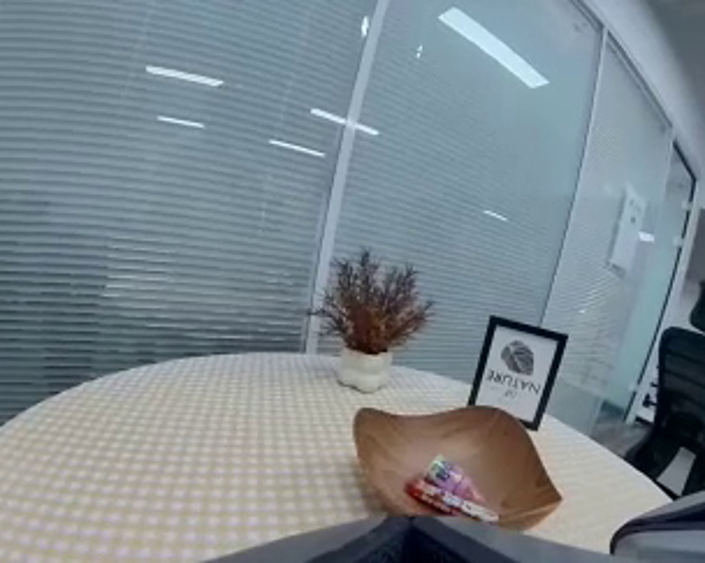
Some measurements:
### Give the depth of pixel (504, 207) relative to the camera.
Roughly 1208 millimeters from the viewpoint.

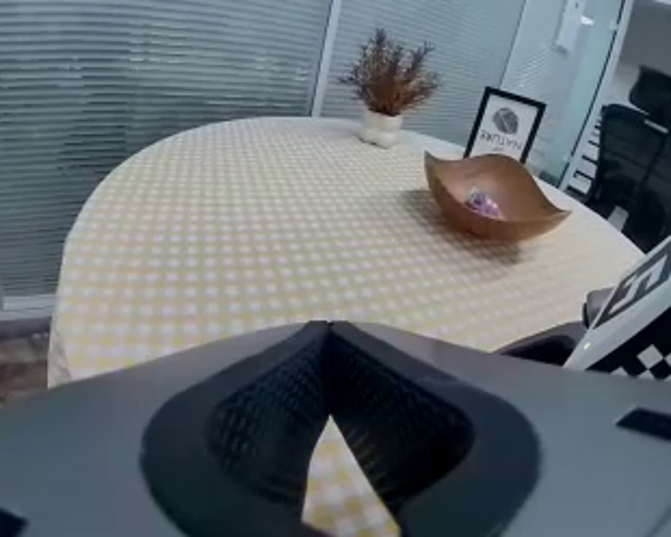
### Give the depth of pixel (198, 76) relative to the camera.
Roughly 706 millimeters from the viewpoint.

